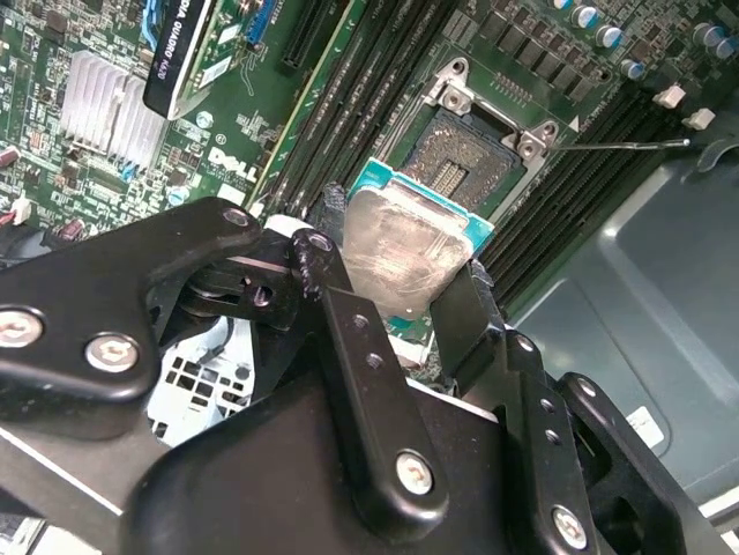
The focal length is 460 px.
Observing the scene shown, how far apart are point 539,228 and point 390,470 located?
0.722 feet

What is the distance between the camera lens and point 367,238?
0.141 meters

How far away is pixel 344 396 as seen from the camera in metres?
0.070

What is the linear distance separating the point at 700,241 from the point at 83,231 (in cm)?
31.7

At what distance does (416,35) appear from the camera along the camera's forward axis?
202 mm

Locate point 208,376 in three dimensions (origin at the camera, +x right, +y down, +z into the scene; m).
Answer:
(-0.112, 0.071, 0.324)

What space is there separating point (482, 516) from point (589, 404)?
0.050 m

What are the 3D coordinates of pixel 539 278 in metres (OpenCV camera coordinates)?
(0.104, 0.002, 0.275)

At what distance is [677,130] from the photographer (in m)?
0.219

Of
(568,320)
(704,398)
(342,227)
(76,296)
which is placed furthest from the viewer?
(568,320)

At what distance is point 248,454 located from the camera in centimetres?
6.0

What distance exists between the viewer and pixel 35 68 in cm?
21.1

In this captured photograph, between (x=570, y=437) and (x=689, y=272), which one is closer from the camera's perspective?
(x=570, y=437)

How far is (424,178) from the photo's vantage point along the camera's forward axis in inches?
9.43

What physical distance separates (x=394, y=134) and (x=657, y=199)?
0.141m

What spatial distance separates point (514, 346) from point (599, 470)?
0.033 metres

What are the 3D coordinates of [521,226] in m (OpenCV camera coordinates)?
(0.085, -0.027, 0.253)

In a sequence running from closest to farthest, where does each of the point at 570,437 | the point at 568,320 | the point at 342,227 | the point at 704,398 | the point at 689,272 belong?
the point at 570,437 → the point at 342,227 → the point at 704,398 → the point at 689,272 → the point at 568,320

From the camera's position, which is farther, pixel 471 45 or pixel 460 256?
pixel 471 45

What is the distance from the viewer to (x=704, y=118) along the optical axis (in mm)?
205

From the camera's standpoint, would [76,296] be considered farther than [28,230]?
No

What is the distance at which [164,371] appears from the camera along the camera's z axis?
1.009 feet

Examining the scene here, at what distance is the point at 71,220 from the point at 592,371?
28.9 cm
